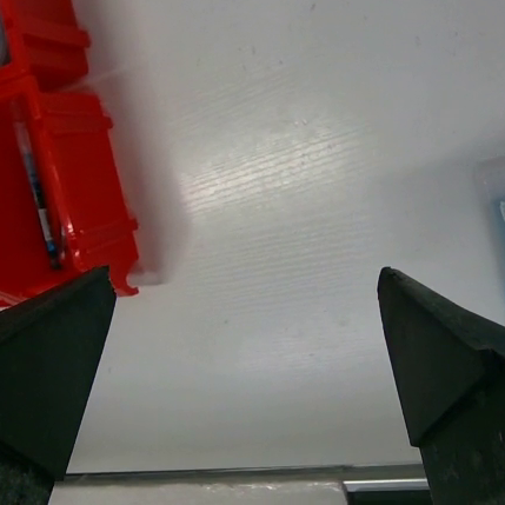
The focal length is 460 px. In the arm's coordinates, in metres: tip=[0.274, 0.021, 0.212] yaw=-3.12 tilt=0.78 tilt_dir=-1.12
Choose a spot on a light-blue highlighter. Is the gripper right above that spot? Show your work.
Light-blue highlighter: pixel (499, 178)
Spot straight below the gripper: (363, 202)
Error right in the picture ~ 0.086 m
Error up in the picture ~ 0.019 m
Picture right, in the arm's axes = (cos(yaw), sin(yaw)) = (cos(-3.12), sin(-3.12)) = (-1.000, -0.022)
Picture up, in the arm's axes = (-sin(yaw), cos(yaw)) = (0.022, -1.000)
Move = error right * picture right + error up * picture up = 0.086 * (-1.000, -0.022) + 0.019 * (0.022, -1.000) = (-0.086, -0.021) m
Goal = tip + move = (0.274, 0.021) + (-0.086, -0.021) = (0.188, 0.000) m
Distance to move = sqrt((-0.086)**2 + (-0.021)**2) = 0.089 m
Lined up (within 0.02 m)? 0.089 >= 0.02, so no
